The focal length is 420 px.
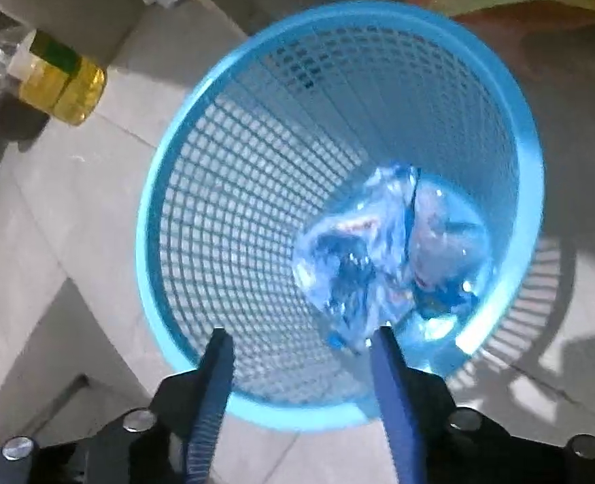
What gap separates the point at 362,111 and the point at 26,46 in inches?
31.23

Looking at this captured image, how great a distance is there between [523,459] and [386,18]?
9.28 inches

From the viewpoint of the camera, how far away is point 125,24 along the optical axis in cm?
84.0

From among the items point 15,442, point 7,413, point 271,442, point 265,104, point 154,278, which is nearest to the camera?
point 15,442

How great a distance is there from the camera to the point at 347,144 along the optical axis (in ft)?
1.218

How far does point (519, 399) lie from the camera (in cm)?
30.9

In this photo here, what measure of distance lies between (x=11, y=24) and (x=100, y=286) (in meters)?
0.600

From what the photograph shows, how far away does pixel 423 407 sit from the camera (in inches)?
3.10

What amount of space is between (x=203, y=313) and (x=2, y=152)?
4.520ft

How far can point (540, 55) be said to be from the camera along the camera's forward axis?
0.350 meters

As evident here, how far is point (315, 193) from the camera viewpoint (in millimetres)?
393

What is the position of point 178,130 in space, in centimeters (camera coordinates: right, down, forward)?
(-9.0, -8.4, 29.9)

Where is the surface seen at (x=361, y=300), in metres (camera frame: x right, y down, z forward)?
(0.054, 0.049, 0.349)

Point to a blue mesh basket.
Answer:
[225,174]

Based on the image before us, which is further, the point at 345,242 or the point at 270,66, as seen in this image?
the point at 345,242

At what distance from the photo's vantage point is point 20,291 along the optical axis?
84.1cm

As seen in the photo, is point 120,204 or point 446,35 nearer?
point 446,35

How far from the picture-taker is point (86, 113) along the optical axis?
850mm
